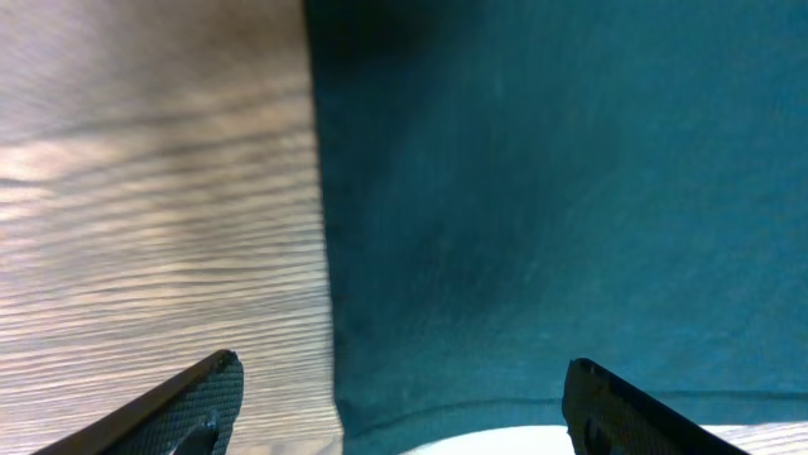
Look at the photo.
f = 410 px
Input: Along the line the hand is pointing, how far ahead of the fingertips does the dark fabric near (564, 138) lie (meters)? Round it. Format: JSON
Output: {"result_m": 0.04}
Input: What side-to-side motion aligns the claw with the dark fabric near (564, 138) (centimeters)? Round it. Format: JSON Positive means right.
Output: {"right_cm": 5}
